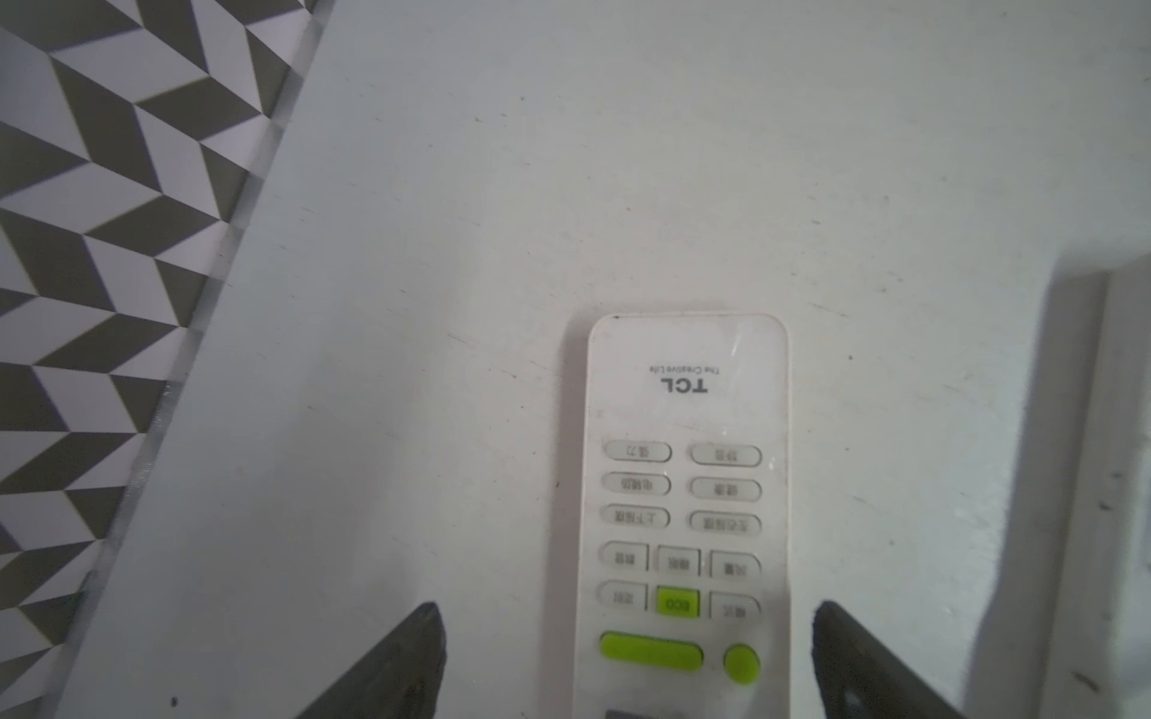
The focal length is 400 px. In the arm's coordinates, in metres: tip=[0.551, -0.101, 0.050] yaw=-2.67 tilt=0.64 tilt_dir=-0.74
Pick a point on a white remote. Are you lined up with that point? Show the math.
White remote: pixel (685, 600)
Where the gripper would land if lowered straight down: (625, 600)
Offset right in the image ≈ 0.015 m
Offset up in the image ≈ 0.001 m
Image right, in the arm's axes = (cos(yaw), sin(yaw)) = (cos(-2.67), sin(-2.67)) = (-0.891, -0.454)
Image up, in the arm's axes = (-sin(yaw), cos(yaw)) = (0.454, -0.891)
Move = offset right * image right + offset up * image up = 0.015 * (-0.891, -0.454) + 0.001 * (0.454, -0.891) = (-0.013, -0.008) m
New position = tip + move = (0.551, -0.101) + (-0.013, -0.008) = (0.538, -0.109) m
Length of the move = sqrt((-0.013)^2 + (-0.008)^2) = 0.015 m
Lined up (within 0.02 m)? 0.015 < 0.02, so yes
